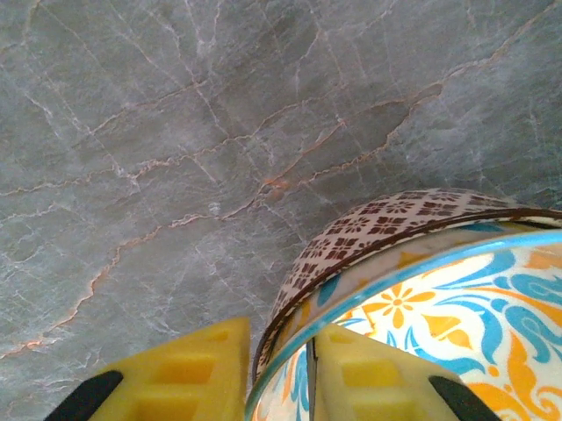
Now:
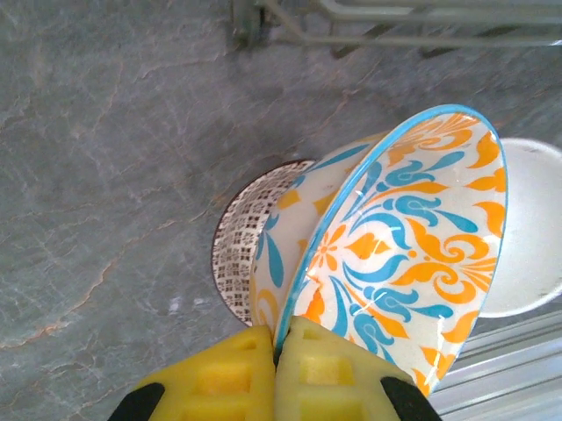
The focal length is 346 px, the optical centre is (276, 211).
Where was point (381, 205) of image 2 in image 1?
moved
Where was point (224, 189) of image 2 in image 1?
[287, 166]
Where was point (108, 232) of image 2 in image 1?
[89, 229]
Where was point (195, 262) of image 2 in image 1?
[233, 276]
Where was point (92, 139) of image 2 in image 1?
[26, 63]
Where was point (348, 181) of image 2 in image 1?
moved
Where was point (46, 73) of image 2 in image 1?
out of view
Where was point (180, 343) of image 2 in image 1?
hidden
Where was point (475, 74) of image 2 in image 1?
out of view
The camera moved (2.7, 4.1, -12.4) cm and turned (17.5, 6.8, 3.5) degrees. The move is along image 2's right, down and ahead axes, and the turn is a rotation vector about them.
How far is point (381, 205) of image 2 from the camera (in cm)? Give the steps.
Same point in image 1: it moved, so can't triangulate
Estimated depth ≈ 16.0 cm
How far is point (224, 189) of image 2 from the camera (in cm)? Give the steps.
Same point in image 1: (287, 166)
Lens distortion: small
Without the rotation = (287, 166) rotated by (-17.5, -6.8, -3.5) degrees = (246, 273)
Shift in y = 273 − 189 = 84 px
Pixels from centre = 273 − 211 = 62 px
Depth = (focal length × move down − pixels from centre × move ahead) / shift = (346 × 4.1 − 62 × (-12.4)) / 84 = (1418.6 − (-768.8)) / 84 = 2187.4 / 84 = 26.0 cm
